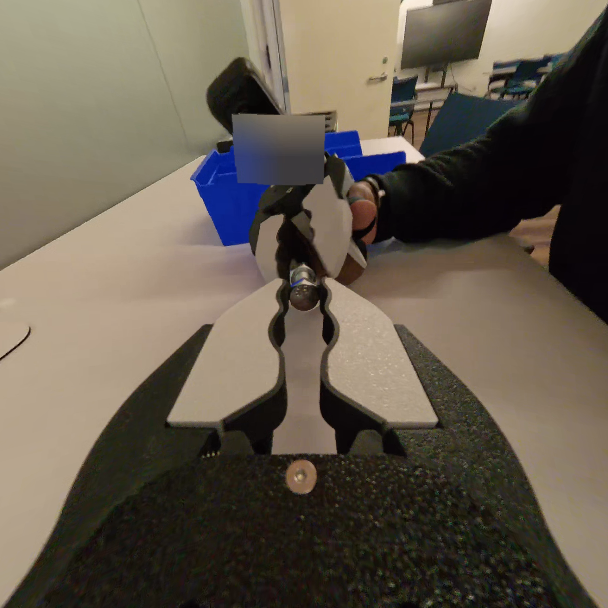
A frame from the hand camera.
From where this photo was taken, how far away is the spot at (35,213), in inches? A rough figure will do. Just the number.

18

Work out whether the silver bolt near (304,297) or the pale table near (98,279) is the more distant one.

pale table

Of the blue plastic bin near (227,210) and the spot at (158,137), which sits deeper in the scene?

spot at (158,137)

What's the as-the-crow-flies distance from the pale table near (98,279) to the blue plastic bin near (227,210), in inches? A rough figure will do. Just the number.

8

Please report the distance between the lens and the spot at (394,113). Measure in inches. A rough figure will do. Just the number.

123

